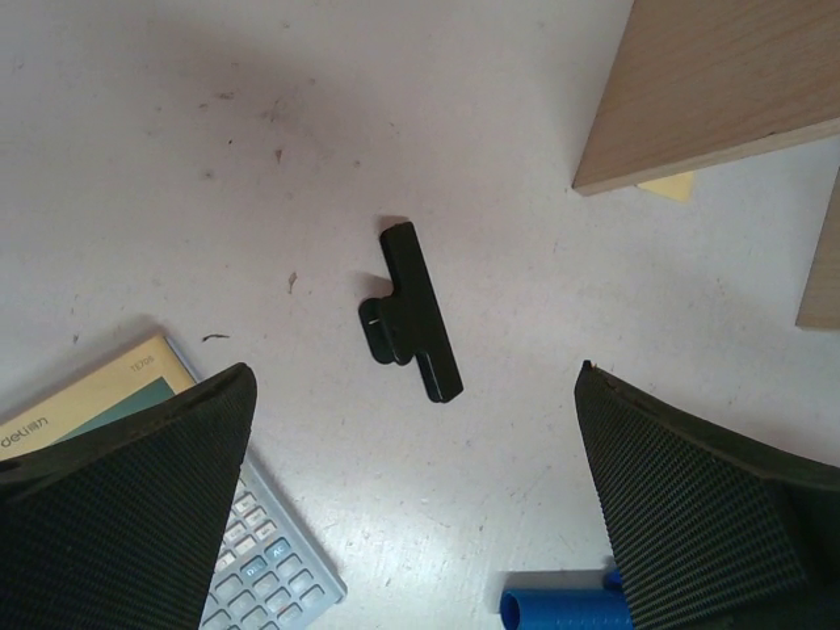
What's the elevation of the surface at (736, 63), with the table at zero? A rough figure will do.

Approximately 10 centimetres

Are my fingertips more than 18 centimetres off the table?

No

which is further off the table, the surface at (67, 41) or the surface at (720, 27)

The surface at (720, 27)

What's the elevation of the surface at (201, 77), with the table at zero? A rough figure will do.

Approximately 0 centimetres

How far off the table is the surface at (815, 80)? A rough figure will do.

Approximately 14 centimetres

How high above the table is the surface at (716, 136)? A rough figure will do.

Approximately 10 centimetres

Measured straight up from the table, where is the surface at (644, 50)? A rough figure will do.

Approximately 3 centimetres

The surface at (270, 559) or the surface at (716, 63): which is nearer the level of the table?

The surface at (270, 559)

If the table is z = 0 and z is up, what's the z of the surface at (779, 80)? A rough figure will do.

Approximately 12 centimetres

